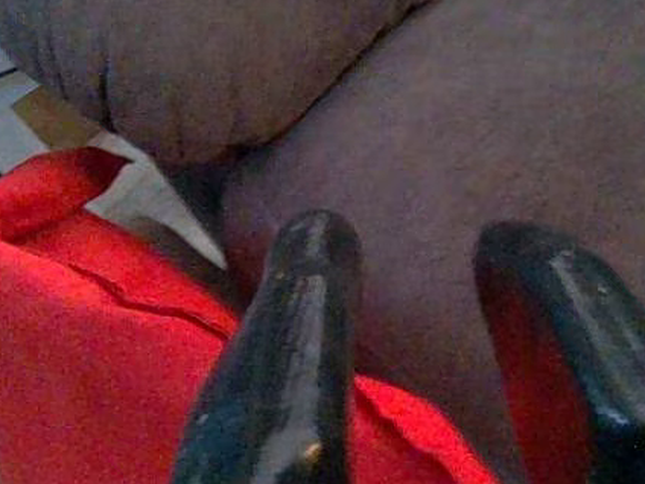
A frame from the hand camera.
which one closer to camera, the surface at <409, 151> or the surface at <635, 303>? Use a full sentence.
Of the surface at <409, 151> and the surface at <635, 303>, the camera is closer to the surface at <635, 303>.
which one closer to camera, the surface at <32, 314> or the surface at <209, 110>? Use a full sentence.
Of the surface at <32, 314> and the surface at <209, 110>, the camera is closer to the surface at <32, 314>.
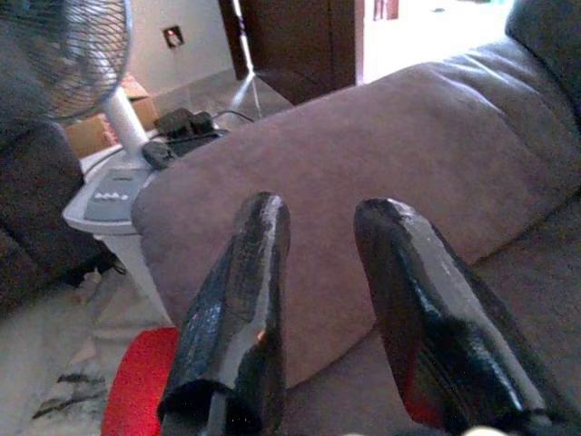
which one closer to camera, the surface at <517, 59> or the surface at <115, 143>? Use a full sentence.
Of the surface at <517, 59> and the surface at <115, 143>, the camera is closer to the surface at <517, 59>.
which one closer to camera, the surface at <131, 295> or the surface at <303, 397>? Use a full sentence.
Of the surface at <131, 295> and the surface at <303, 397>, the camera is closer to the surface at <303, 397>.
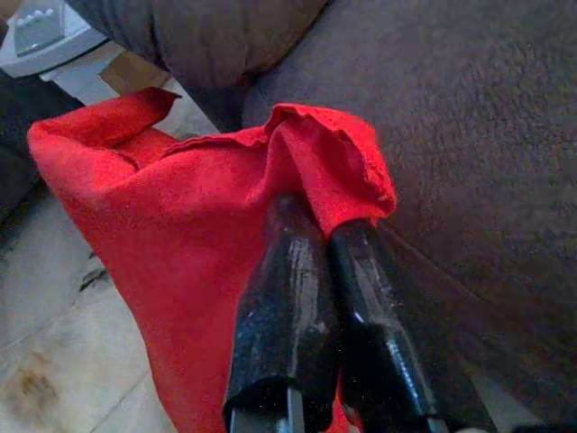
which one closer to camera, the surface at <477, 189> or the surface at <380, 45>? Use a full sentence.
Of the surface at <477, 189> and the surface at <380, 45>, the camera is closer to the surface at <477, 189>.
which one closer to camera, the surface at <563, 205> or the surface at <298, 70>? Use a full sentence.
Of the surface at <563, 205> and the surface at <298, 70>, the camera is closer to the surface at <563, 205>.
